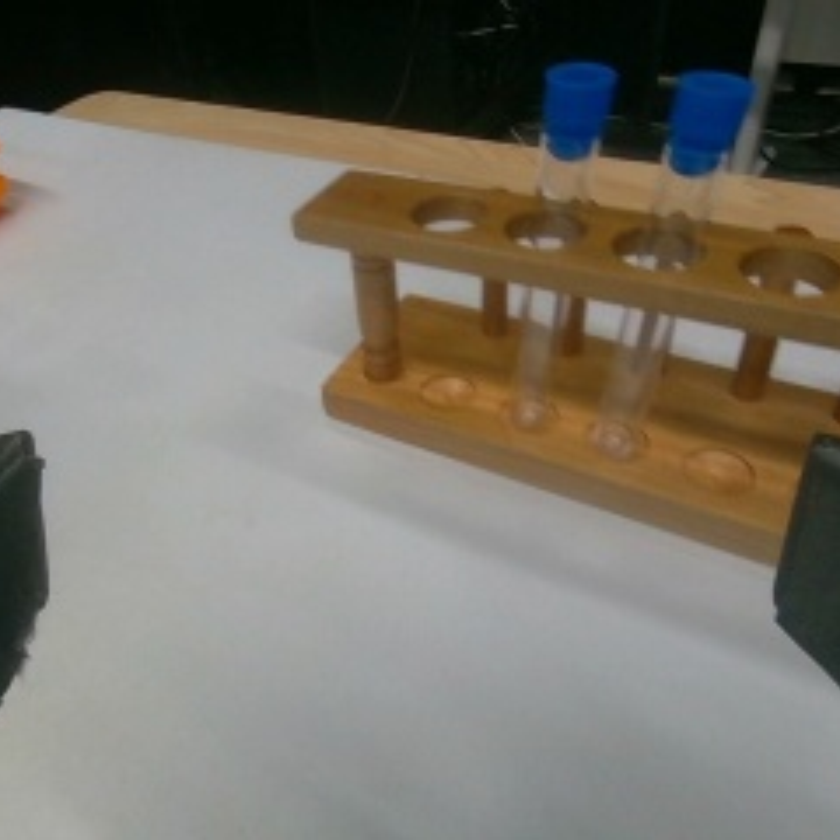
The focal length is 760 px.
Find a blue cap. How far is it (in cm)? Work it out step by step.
Location: (575, 82)
Edges: (579, 64), (579, 155)
Apparent size = 155 - 64 = 91 px
Real size ~ 2.2 cm
Distance from the camera = focal length * real size / apparent size = 760 * 2.2 / 91 = 18.4 cm
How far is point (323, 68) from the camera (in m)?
1.501
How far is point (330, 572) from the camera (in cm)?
23.8
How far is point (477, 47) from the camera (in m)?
1.683
